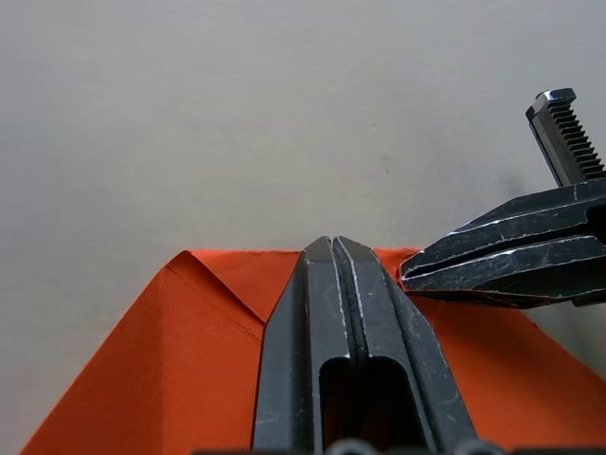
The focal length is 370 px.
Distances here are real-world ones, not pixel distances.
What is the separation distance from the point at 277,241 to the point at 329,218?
2.1 centimetres

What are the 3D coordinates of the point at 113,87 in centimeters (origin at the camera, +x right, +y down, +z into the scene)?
(-5.8, -4.2, 11.2)

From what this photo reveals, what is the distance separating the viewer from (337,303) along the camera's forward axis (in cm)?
6.6

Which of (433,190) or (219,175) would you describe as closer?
(219,175)

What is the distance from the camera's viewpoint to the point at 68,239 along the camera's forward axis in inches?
3.61

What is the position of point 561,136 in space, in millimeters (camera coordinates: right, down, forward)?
(100, -35, 142)

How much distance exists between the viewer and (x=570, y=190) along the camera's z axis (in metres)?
0.110

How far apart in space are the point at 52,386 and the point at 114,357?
0.043ft

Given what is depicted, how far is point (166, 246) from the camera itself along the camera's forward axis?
0.323 feet

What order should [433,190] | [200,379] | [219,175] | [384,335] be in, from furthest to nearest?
[433,190]
[219,175]
[200,379]
[384,335]

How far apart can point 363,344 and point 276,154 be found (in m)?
0.080

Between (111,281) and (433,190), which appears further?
(433,190)

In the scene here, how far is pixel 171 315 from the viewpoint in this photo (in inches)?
3.69

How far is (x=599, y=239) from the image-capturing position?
0.340 feet

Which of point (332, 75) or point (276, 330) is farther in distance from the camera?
point (332, 75)

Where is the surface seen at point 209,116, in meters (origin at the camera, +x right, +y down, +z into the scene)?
(-0.030, -0.036, 0.121)

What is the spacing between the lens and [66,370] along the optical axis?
3.27 inches

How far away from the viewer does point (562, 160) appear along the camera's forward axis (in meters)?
0.141

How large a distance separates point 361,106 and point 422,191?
0.138ft

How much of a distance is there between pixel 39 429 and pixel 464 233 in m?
0.117

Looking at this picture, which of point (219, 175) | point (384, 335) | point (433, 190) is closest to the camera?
point (384, 335)

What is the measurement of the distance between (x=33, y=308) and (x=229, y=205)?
0.054 metres

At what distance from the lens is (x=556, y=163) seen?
5.67 inches
